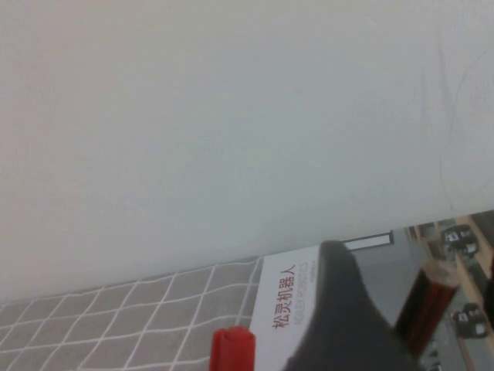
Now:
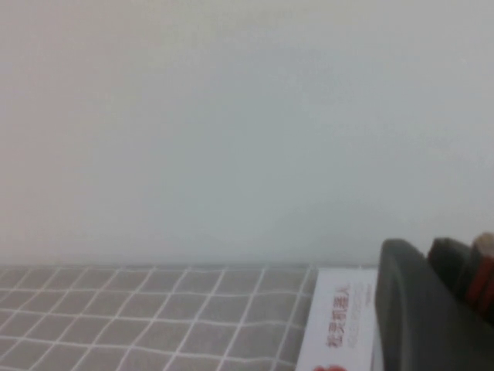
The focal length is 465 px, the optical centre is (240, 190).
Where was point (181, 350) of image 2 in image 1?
[130, 364]
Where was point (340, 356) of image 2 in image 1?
[287, 336]
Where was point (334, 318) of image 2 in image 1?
[280, 299]
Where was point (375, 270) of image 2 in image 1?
[319, 245]
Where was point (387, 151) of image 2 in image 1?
[312, 122]
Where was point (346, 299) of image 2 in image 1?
[291, 278]
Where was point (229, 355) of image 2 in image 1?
[179, 359]
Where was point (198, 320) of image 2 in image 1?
[147, 330]
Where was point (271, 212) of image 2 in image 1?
[211, 206]
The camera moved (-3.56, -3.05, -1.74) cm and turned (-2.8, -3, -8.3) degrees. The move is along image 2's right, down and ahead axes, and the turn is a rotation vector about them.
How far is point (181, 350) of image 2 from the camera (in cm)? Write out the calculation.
Match in image 1: (130, 364)
Lens distortion: small
With the camera's turn undone = (130, 364) rotated by (2.8, 3, 8.3) degrees = (135, 321)
Disparity in x = 135 − 181 = -46 px
Pixels from centre = 135 − 240 = -105 px
Depth = (focal length × move right − pixels from centre × move ahead) ÷ disparity = (465 × (-3.56) − (-105) × (-1.74)) ÷ (-46) = (-1655.4 − 182.7) ÷ (-46) = -1838.1 ÷ (-46) = 40.0 cm
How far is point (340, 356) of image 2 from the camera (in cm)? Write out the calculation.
Match in image 1: (287, 336)
Lens distortion: small
With the camera's turn undone = (287, 336) rotated by (2.8, 3, 8.3) degrees = (291, 319)
Disparity in x = 291 − 340 = -49 px
Pixels from centre = 291 − 240 = 51 px
Depth = (focal length × move right − pixels from centre × move ahead) ÷ disparity = (465 × (-3.56) − 51 × (-1.74)) ÷ (-49) = (-1655.4 − (-88.74)) ÷ (-49) = -1566.66 ÷ (-49) = 32.0 cm
